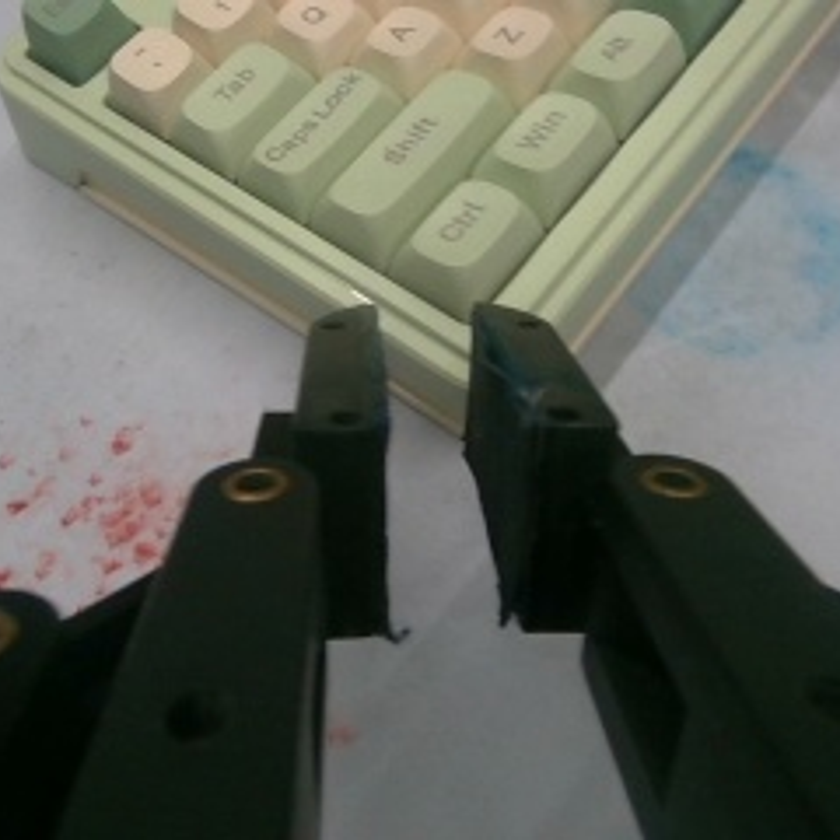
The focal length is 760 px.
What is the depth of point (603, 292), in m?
0.139
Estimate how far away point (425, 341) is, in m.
0.129
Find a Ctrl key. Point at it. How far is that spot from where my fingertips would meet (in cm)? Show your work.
Where the fingertips would meet: at (419, 387), depth ≈ 10.8 cm
Ctrl key: at (467, 246), depth ≈ 12.5 cm
Ahead = object depth - fingertip depth = 12.5 - 10.8 = 1.7 cm
Right of the fingertips ≈ 0.9 cm
Down from the fingertips ≈ -2.4 cm
Distance = √(ahead² + right² + down²) = √(1.7² + 0.9² + (-2.4)²) = 3.1 cm
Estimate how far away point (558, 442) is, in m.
0.081
